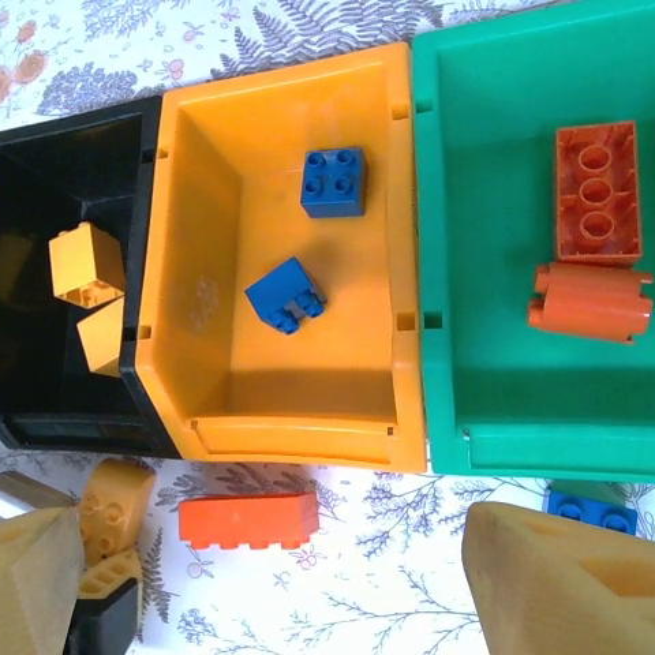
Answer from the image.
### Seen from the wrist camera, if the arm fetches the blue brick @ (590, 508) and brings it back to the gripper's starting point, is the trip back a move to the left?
yes

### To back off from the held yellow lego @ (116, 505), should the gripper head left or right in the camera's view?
right

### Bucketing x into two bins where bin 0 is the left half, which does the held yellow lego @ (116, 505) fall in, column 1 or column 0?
column 0

